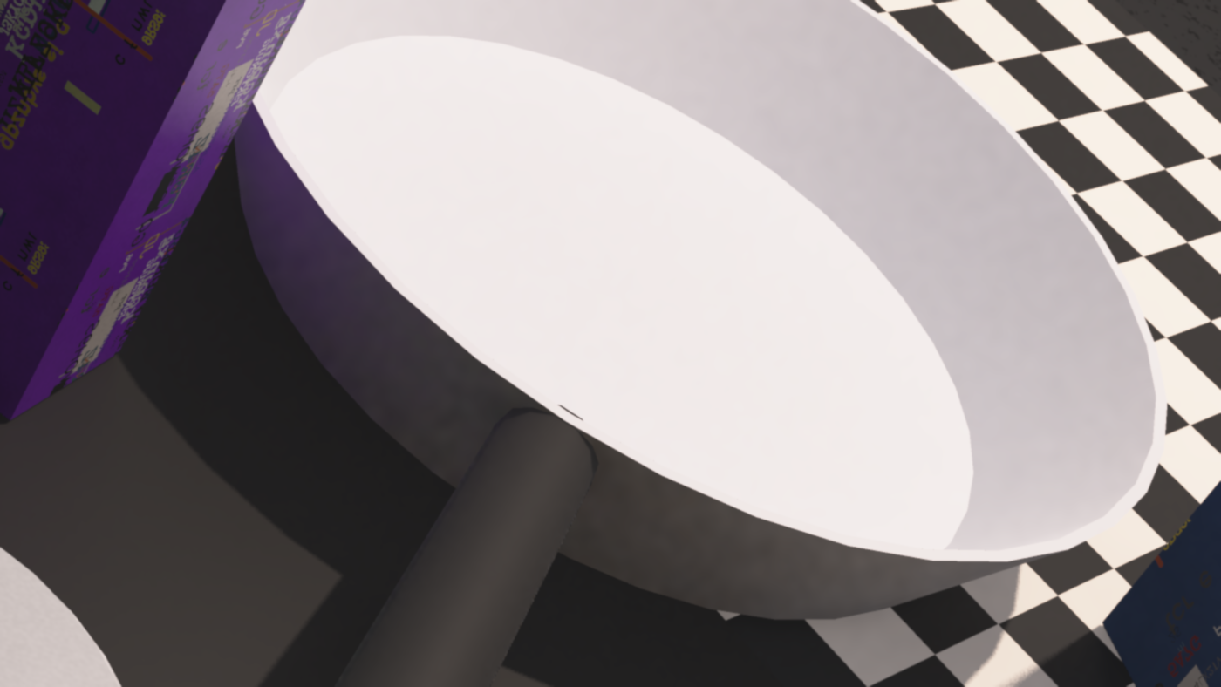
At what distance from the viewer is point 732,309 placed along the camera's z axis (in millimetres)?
712

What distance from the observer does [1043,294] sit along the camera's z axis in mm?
737

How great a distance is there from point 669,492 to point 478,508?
2.50 inches

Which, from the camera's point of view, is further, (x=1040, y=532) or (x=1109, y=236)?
(x=1109, y=236)

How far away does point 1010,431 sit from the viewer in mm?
714

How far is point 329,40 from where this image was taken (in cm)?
70.8

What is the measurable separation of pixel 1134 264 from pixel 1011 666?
21.0 centimetres

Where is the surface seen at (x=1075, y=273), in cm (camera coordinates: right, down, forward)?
(11.4, -1.7, 73.5)

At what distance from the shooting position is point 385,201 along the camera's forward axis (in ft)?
2.21

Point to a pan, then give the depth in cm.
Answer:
[691, 307], 70.4 cm

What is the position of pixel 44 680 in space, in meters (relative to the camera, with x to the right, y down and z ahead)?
(-0.068, 0.040, 0.358)

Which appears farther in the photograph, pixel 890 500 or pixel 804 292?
pixel 804 292

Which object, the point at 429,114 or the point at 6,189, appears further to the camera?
the point at 429,114

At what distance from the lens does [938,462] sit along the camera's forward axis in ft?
2.32

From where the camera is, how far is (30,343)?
554mm

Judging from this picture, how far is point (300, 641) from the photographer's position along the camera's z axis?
558 mm

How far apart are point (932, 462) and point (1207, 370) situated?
0.481ft

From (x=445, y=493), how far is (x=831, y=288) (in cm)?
16.4
